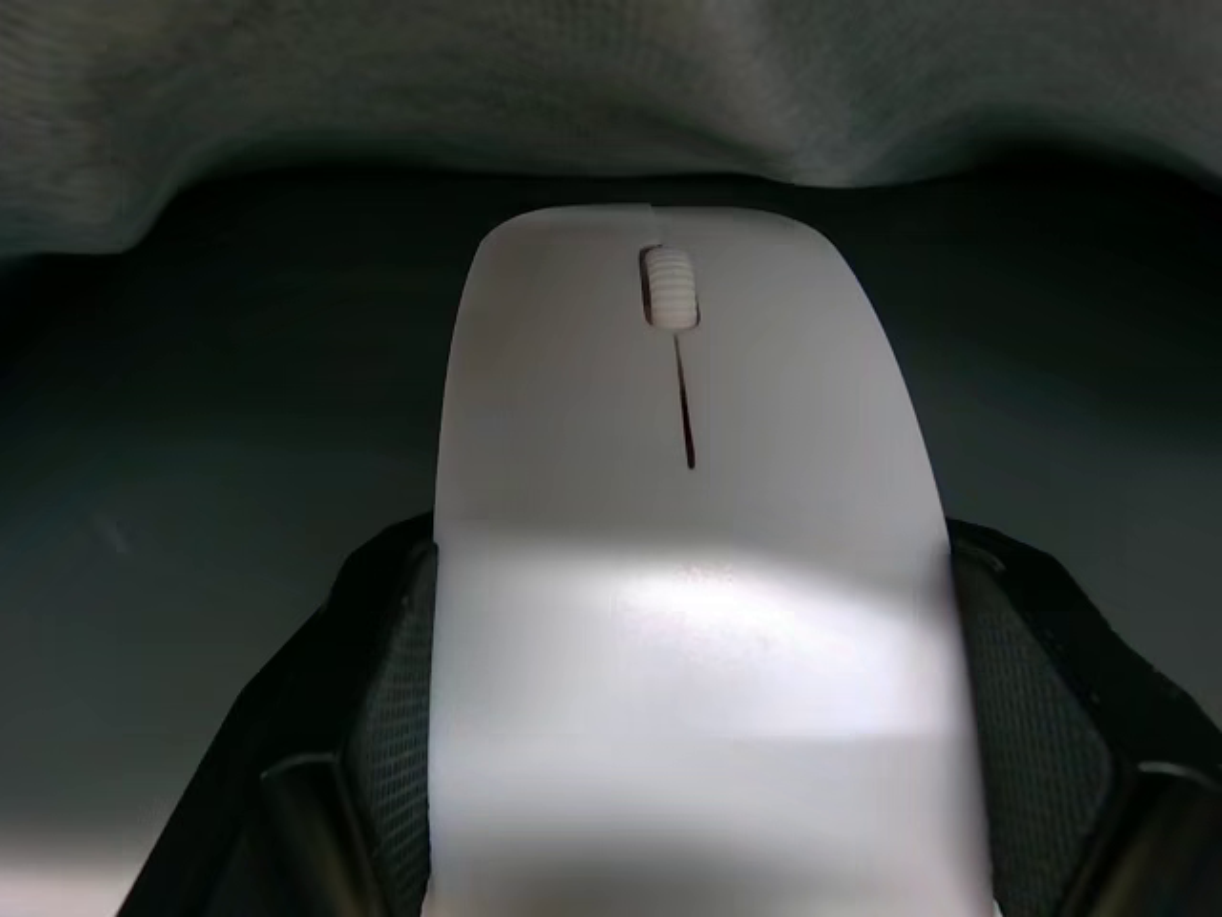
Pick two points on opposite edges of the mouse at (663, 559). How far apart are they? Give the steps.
Real size ≈ 5.4 cm
Endpoints: (440, 559), (948, 561)
Size in pixels = √((948 − 440)² + (561 − 559)²) = 508 px
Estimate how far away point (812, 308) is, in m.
0.097
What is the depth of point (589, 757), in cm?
7.0
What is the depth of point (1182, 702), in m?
0.062
